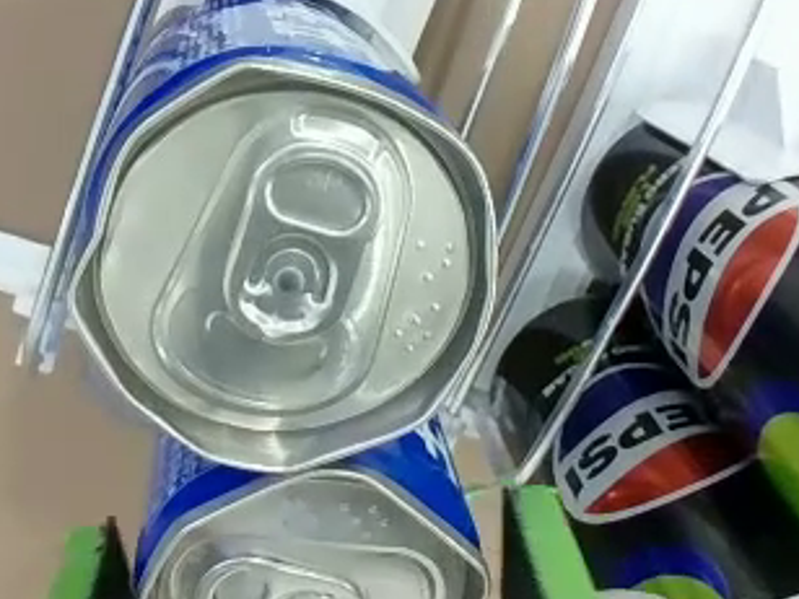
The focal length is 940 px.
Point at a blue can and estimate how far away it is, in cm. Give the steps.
Pixel: (320, 592)
Edges: (137, 586), (487, 576)
Apparent span = sqrt((487 - 137)**2 + (586 - 576)**2) = 350 px
Physical span ~ 4.9 cm
Distance = focal length * physical span / apparent span = 940 * 4.9 / 350 = 13.2 cm
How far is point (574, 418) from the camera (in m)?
0.217
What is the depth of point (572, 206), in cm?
25.4
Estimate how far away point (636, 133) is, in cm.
23.8
